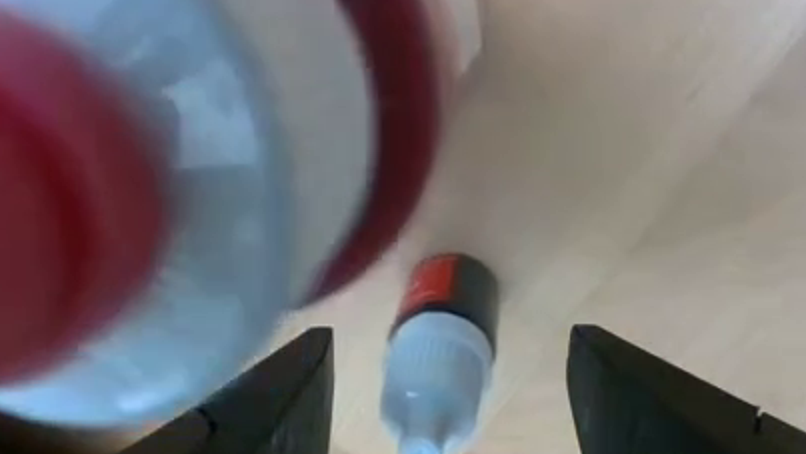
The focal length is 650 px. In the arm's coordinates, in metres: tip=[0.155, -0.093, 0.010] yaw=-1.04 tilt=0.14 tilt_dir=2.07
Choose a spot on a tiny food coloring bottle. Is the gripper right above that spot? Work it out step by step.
Tiny food coloring bottle: at (445, 327)
Where the gripper would land: (431, 354)
Gap right in the image ≈ 0.002 m
Gap up in the image ≈ 0.008 m
Image right, in the arm's axes = (cos(yaw), sin(yaw)) = (cos(-1.04), sin(-1.04)) = (0.506, -0.862)
Image up, in the arm's axes = (-sin(yaw), cos(yaw)) = (0.862, 0.506)
Move = gap right * image right + gap up * image up = 0.002 * (0.506, -0.862) + 0.008 * (0.862, 0.506) = (0.008, 0.002) m
Target = tip + move = (0.155, -0.093) + (0.008, 0.002) = (0.163, -0.091) m
Length of the move = sqrt(0.008^2 + 0.002^2) = 0.008 m
Lined up (within 0.02 m)? 0.008 < 0.02, so yes
